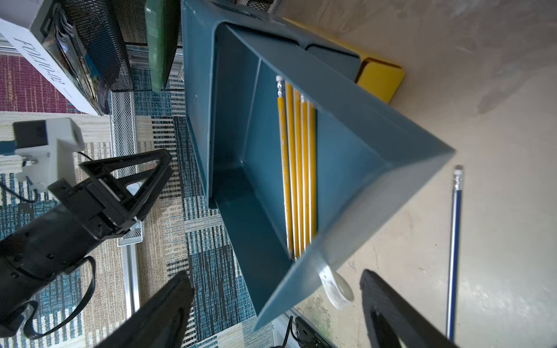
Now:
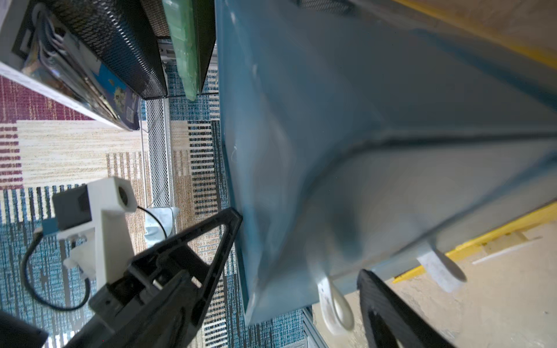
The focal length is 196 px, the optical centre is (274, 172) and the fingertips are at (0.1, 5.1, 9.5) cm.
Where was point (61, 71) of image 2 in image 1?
[69, 47]
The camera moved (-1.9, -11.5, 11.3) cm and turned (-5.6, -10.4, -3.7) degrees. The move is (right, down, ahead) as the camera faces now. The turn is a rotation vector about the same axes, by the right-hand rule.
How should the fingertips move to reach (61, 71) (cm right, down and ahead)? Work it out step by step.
In image 1: (69, 47)
Lens distortion: small
Corrected for the turn = (69, 47) rotated by (5.6, 10.4, 3.7) degrees = (130, 29)
Disparity in x = 130 - 61 = 69 px
Pixels from centre = 130 - 274 = -144 px
Depth = (focal length × move right - pixels from centre × move ahead) / disparity = (196 × (-1.9) - (-144) × 11.3) / 69 = (-372.4 - (-1627.2)) / 69 = 1254.8 / 69 = 18.2 cm
Right of the camera ≈ -19.9 cm
Down from the camera ≈ -8.8 cm
Offset = (right, down, depth) - fingertips = (-19.9, -8.8, 18.2) - (0.1, 5.1, 9.5) = (-20.0, -13.9, 8.7) cm
If I closed now, would that point be between the fingertips? no
